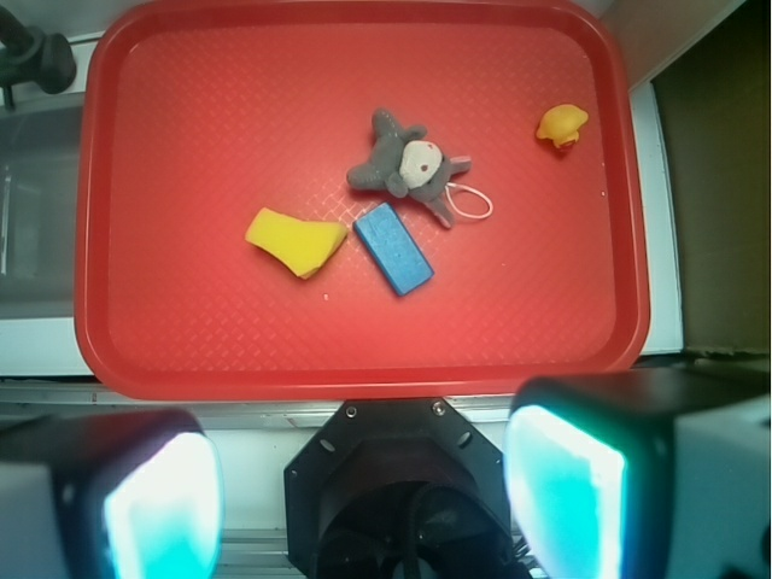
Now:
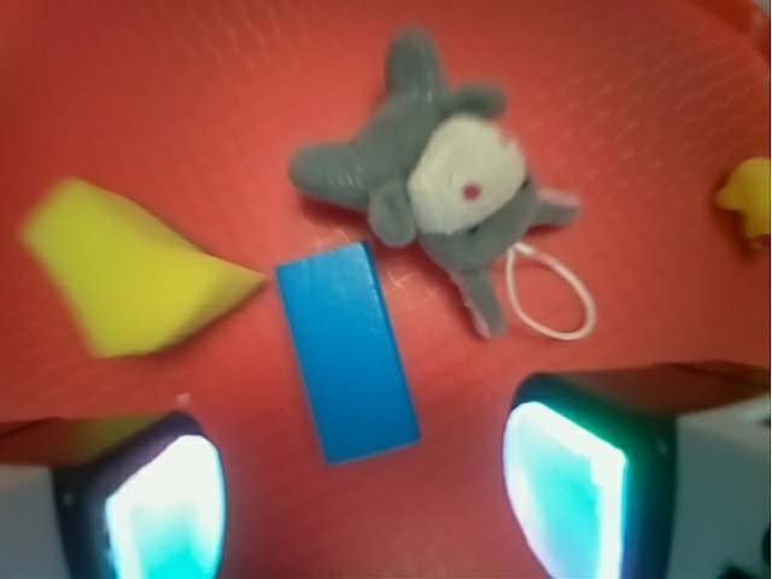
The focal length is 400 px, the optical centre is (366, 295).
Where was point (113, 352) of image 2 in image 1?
[306, 268]
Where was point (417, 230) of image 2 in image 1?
[408, 188]
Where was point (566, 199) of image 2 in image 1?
[464, 159]
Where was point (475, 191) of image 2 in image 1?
[425, 167]
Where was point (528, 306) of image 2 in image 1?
[462, 208]
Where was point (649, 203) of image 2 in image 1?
[504, 148]
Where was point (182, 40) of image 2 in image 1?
[270, 133]
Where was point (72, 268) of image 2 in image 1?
[278, 241]
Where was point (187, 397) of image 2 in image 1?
[328, 291]
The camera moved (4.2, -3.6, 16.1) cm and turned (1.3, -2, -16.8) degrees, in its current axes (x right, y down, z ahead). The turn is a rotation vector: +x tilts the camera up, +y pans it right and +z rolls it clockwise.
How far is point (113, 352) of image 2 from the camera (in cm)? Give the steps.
Match in image 1: (306, 268)
Lens distortion: too large to triangulate
Estimated depth: about 10.2 cm
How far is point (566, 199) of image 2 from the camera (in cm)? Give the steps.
Match in image 1: (464, 159)
Lens distortion: small
With the camera's turn undone = (464, 159) rotated by (-1.3, 2, 16.8) degrees = (512, 204)
Disparity in x = 512 - 566 = -54 px
Pixels from centre = 512 - 366 = 146 px
Depth = (focal length * move right - pixels from centre * move ahead) / disparity = (400 * 4.2 - 146 * 16.1) / (-54) = (1680 - 2350.6) / (-54) = -670.6 / (-54) = 12.4 cm
